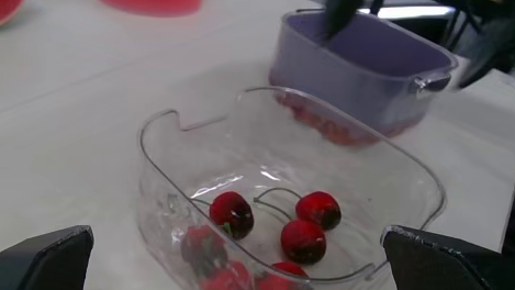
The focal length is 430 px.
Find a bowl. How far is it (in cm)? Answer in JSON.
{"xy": [253, 152], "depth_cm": 35.8}
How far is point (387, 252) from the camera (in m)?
0.104
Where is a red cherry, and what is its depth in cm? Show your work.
Location: (231, 212)
Endpoints: (216, 197), (249, 231)
Size in pixels = sqrt((249 - 216)**2 + (231 - 197)**2) = 47 px
Real size ~ 3.1 cm
Depth = focal length * real size / size in pixels = 430 * 3.1 / 47 = 28.4 cm
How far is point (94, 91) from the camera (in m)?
0.407
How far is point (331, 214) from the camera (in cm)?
30.4
